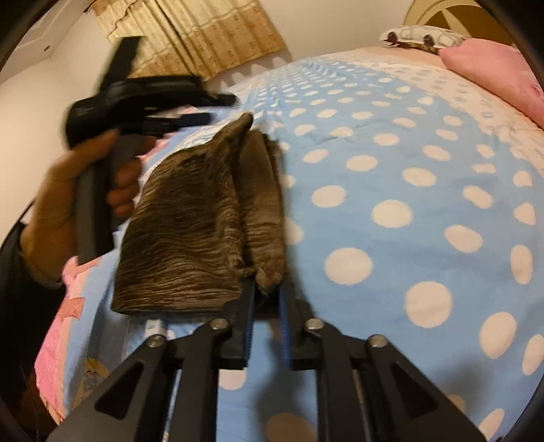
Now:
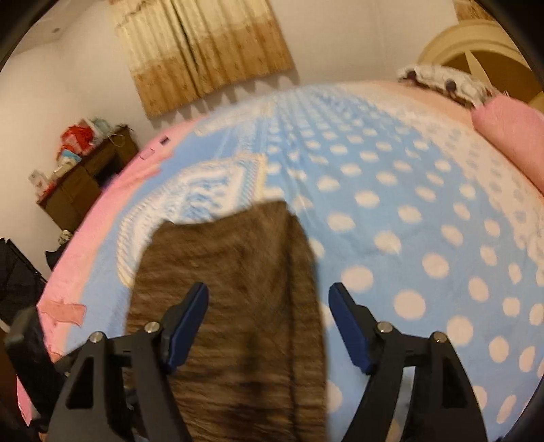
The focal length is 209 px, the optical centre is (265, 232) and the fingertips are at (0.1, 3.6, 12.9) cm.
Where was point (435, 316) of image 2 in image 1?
[387, 168]
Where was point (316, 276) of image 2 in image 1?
[283, 161]
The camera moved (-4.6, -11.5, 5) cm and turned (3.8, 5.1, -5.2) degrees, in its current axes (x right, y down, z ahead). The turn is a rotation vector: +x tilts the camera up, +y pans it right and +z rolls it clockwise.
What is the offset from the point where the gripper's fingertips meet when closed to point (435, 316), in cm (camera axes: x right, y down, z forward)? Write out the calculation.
In image 1: (387, 168)
Lens distortion: too large to triangulate
Estimated depth ≈ 12.9 cm
Right of the camera ≈ 15.2 cm
Down from the camera ≈ 7.6 cm
From the fingertips = (right, down, depth) - fingertips = (15.2, 7.6, 12.9) - (0.1, 3.6, 12.9) = (15.1, 4.0, 0.0) cm
Is that point where the fingertips would close? no
